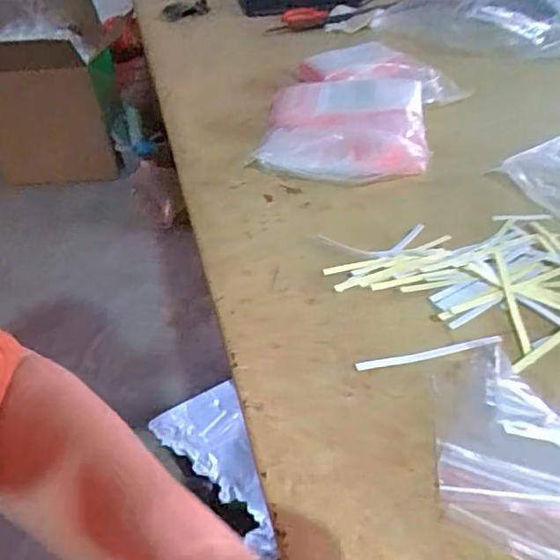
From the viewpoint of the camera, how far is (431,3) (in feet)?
2.510

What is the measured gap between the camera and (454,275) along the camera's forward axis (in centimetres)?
41.4

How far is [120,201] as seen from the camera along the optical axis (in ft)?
5.925

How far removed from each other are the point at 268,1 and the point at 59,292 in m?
1.172

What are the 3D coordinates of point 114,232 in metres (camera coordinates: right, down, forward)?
(-0.529, -0.151, 1.771)

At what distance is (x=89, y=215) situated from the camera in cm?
185.0

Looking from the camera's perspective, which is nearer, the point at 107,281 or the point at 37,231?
the point at 107,281

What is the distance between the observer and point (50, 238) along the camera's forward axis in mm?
1885

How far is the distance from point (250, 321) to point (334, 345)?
0.062 m

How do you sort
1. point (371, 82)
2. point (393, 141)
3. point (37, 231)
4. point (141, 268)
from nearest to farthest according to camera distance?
point (393, 141), point (371, 82), point (141, 268), point (37, 231)

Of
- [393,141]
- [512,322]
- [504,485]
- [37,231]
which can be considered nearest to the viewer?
[504,485]

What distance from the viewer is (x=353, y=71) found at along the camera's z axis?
0.653 meters

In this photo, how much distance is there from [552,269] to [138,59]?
1.854 metres

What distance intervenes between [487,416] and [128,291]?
145.6 centimetres

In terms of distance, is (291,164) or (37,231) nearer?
(291,164)

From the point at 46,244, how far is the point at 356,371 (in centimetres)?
174.8

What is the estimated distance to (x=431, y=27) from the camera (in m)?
0.800

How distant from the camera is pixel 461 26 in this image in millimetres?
727

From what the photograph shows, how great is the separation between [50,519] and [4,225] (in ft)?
6.327

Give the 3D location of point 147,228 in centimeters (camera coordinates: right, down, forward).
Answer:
(-41.1, -16.0, 171.7)

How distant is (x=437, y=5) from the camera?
2.505 feet

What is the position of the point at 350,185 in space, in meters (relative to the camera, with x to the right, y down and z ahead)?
(0.065, -0.088, 0.517)

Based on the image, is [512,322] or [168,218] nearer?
[512,322]
